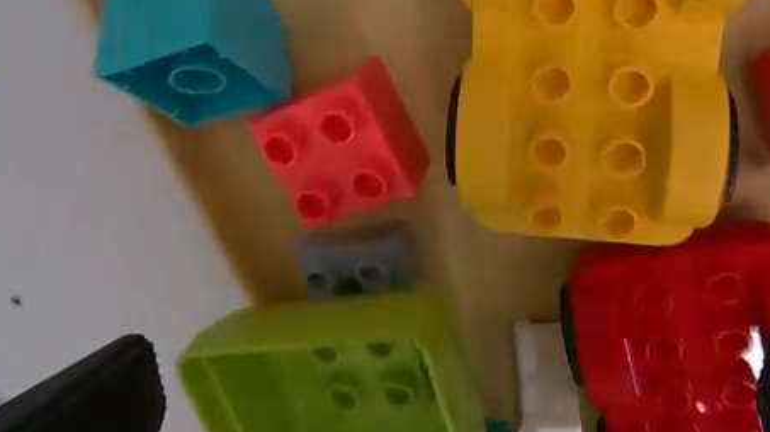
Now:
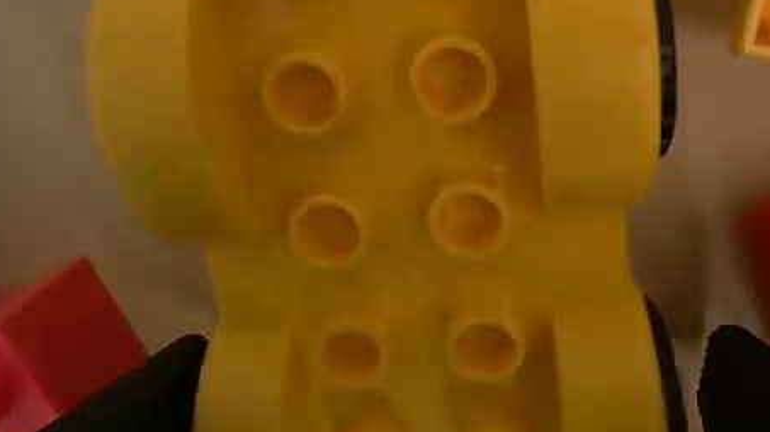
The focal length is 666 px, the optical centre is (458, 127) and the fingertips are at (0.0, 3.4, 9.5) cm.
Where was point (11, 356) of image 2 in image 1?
[362, 100]
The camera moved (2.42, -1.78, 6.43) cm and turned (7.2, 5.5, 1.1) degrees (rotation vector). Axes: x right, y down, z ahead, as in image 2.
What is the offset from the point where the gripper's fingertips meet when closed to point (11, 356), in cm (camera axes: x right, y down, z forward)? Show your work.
In image 1: (362, 100)
Lens distortion: small
Without the rotation = (362, 100) rotated by (-7.2, -5.5, -1.1) degrees = (295, 187)
Shift in x = 295 − 11 = 284 px
Pixels from centre = 295 − 458 = -163 px
Depth = (focal length × move right − pixels from centre × move ahead) ÷ shift = (666 × 2.42 − (-163) × 6.43) ÷ 284 = (1611.72 − (-1048.09)) ÷ 284 = 2659.81 ÷ 284 = 9.4 cm
Right of the camera = (x − centre x) × depth ÷ focal length = (11 − 458) × 9.4 ÷ 666 = -6.3 cm
Down from the camera = (y − centre y) × depth ÷ focal length = (356 − 127) × 9.4 ÷ 666 = 3.2 cm
Offset = (right, down, depth) − fingertips = (-6.3, 3.2, 9.4) − (0.0, 3.4, 9.5) = (-6.3, -0.2, -0.1) cm
Between the fingers? no
